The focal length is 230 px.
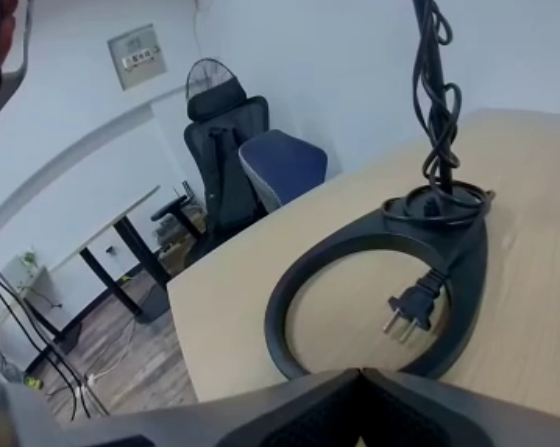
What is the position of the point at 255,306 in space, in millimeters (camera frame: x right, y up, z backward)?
(-24, -70, -203)

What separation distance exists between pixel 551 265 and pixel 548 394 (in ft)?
0.34

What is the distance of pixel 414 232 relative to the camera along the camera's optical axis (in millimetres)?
159

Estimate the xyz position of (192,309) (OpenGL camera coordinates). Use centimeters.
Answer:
(-9.1, -8.3, -23.8)

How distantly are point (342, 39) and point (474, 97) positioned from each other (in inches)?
27.13

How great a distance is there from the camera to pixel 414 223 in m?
0.17

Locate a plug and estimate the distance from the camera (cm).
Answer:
(407, 310), 11.6 cm

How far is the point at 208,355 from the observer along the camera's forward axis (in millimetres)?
178

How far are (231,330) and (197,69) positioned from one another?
2088 millimetres

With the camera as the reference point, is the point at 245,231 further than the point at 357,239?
Yes

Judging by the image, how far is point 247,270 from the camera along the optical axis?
0.26 meters

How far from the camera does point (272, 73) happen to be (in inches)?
63.00

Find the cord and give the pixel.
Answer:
(435, 98)

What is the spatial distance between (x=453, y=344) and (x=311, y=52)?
1496mm

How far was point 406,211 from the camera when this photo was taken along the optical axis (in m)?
0.18

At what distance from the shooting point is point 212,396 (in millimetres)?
144

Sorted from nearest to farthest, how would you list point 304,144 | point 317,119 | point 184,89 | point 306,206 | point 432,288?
point 432,288 < point 306,206 < point 304,144 < point 317,119 < point 184,89

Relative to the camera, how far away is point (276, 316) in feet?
0.54

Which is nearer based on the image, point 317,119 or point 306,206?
point 306,206
